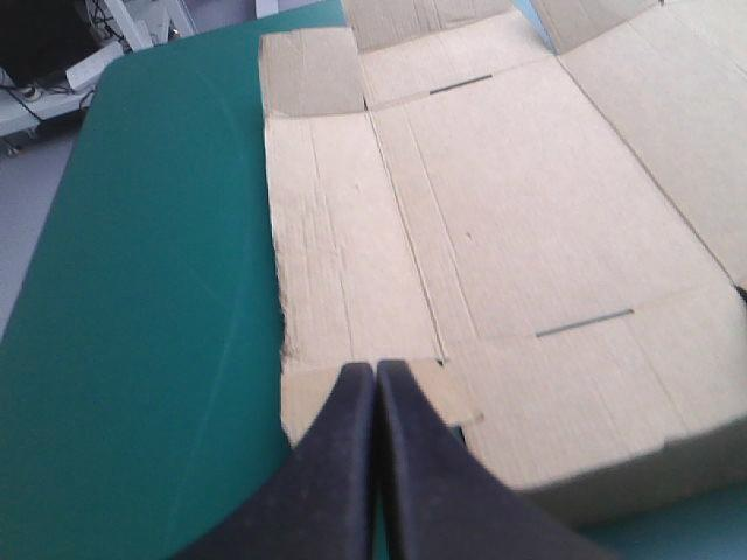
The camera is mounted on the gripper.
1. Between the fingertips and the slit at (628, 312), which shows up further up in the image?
The slit at (628, 312)
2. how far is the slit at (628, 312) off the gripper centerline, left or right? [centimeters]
Right by 15.6 cm
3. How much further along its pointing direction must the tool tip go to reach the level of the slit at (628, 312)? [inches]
8.4 in
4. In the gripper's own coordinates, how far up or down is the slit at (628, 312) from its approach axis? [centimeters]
Down by 8.7 cm
